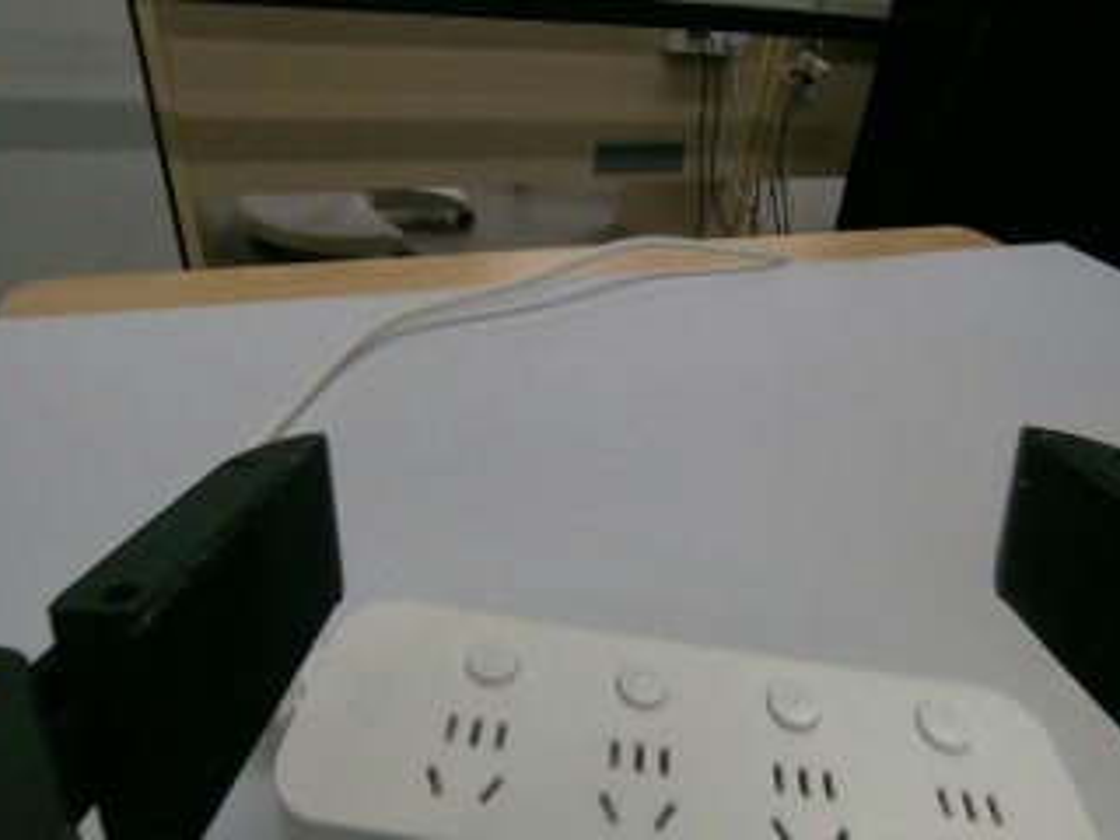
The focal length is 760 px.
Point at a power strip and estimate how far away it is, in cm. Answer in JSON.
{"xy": [488, 726], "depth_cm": 19.4}
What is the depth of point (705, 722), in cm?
20.2
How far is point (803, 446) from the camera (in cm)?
36.8
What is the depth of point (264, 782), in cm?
20.7
